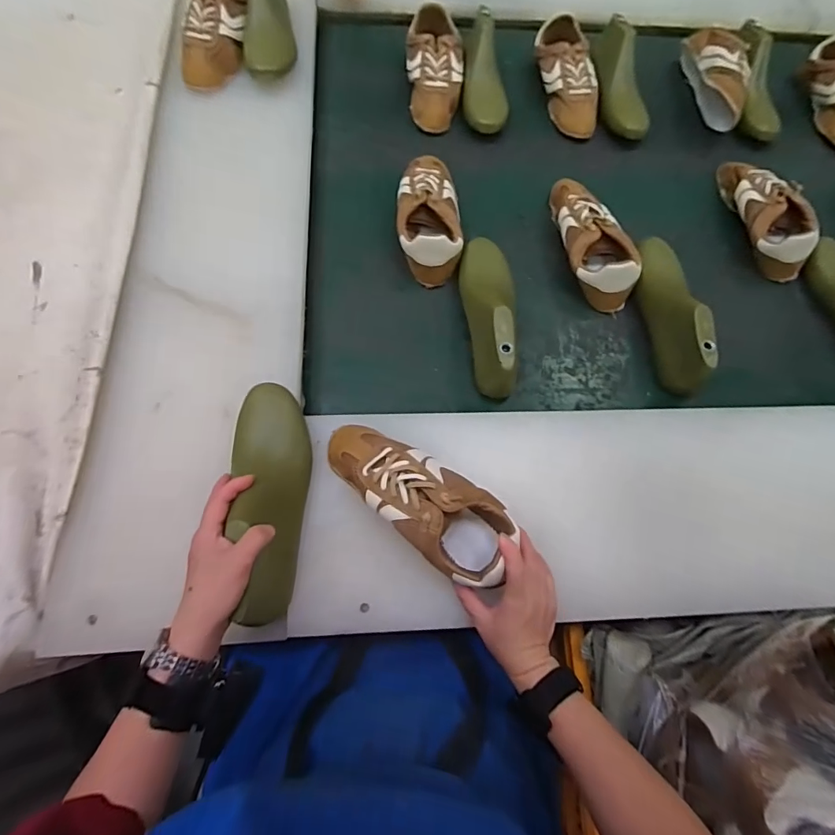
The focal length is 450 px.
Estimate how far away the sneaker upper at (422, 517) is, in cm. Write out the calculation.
Edges: (331, 436), (504, 567)
Real span ≈ 23.3 cm
Apparent span = √((504 − 331)² + (567 − 436)²) = 217 px
Depth = focal length × real span / apparent span = 450 × 23.3 / 217 = 48.3 cm
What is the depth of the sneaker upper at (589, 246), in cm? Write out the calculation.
Edges: (557, 180), (622, 309)
Real span ≈ 22.2 cm
Apparent span = √((622 − 557)² + (309 − 180)²) = 144 px
Depth = focal length × real span / apparent span = 450 × 22.2 / 144 = 69.4 cm
